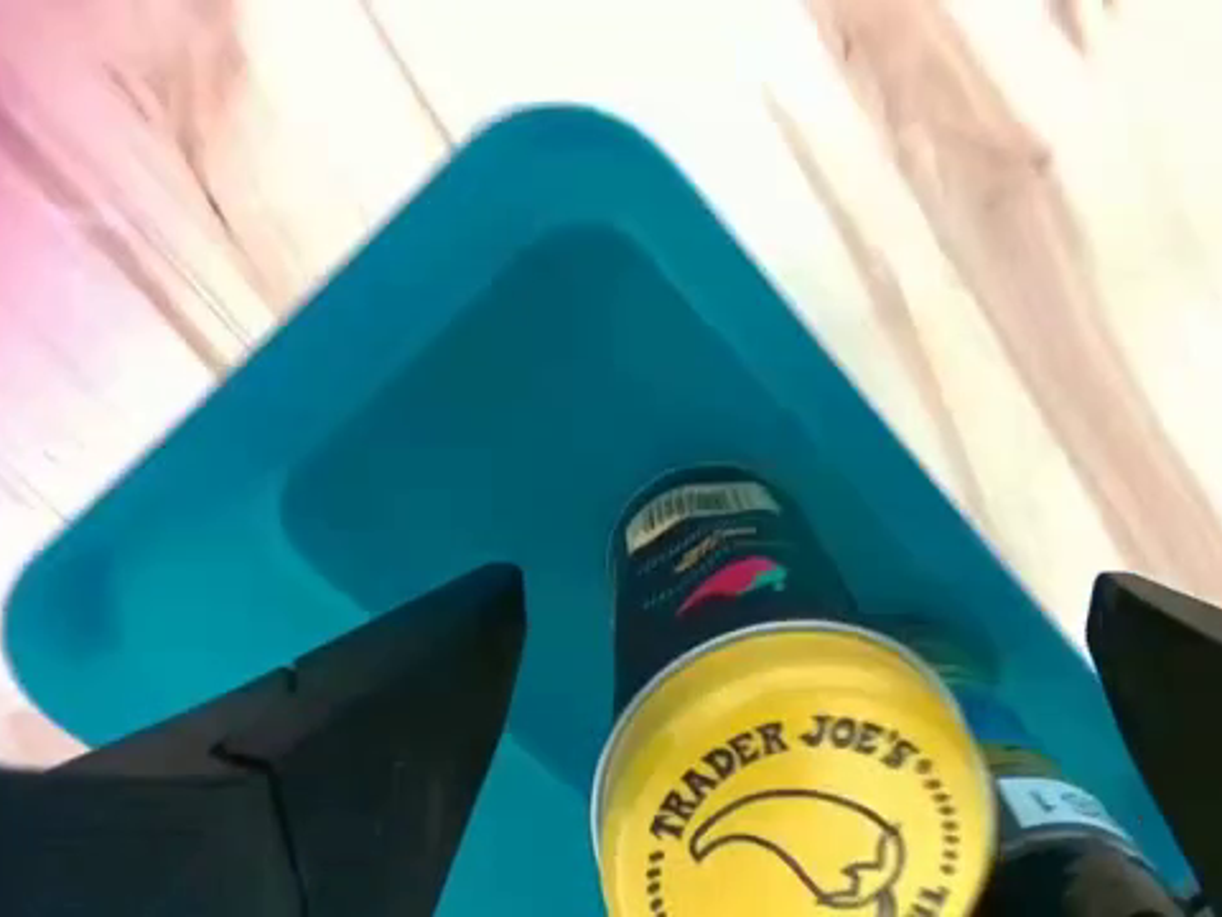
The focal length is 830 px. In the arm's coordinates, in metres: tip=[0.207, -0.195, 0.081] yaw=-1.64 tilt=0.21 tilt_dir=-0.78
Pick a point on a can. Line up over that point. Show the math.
Can: pixel (787, 762)
Where the gripper would land: (817, 605)
Offset right in the picture ≈ -0.007 m
Offset up in the picture ≈ -0.013 m
Picture right, in the arm's axes = (cos(yaw), sin(yaw)) = (cos(-1.64), sin(-1.64)) = (-0.069, -0.998)
Picture up, in the arm's axes = (-sin(yaw), cos(yaw)) = (0.998, -0.069)
Move = offset right * picture right + offset up * picture up = -0.007 * (-0.069, -0.998) + (-0.013) * (0.998, -0.069) = (-0.012, 0.008) m
New position = tip + move = (0.207, -0.195) + (-0.012, 0.008) = (0.195, -0.187) m
Length of the move = sqrt((-0.012)^2 + 0.008^2) = 0.014 m
Lined up to begin with (within 0.02 m)? 0.014 < 0.02, so yes
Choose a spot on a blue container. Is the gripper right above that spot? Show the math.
Blue container: pixel (406, 436)
Where the gripper would land: (817, 605)
Offset right in the picture ≈ -0.074 m
Offset up in the picture ≈ 0.008 m
Picture right, in the arm's axes = (cos(yaw), sin(yaw)) = (cos(-1.64), sin(-1.64)) = (-0.069, -0.998)
Picture up, in the arm's axes = (-sin(yaw), cos(yaw)) = (0.998, -0.069)
Move = offset right * picture right + offset up * picture up = -0.074 * (-0.069, -0.998) + 0.008 * (0.998, -0.069) = (0.013, 0.073) m
New position = tip + move = (0.207, -0.195) + (0.013, 0.073) = (0.220, -0.122) m
Length of the move = sqrt(0.013^2 + 0.073^2) = 0.074 m
Lined up (within 0.02 m)? 0.074 >= 0.02, so no
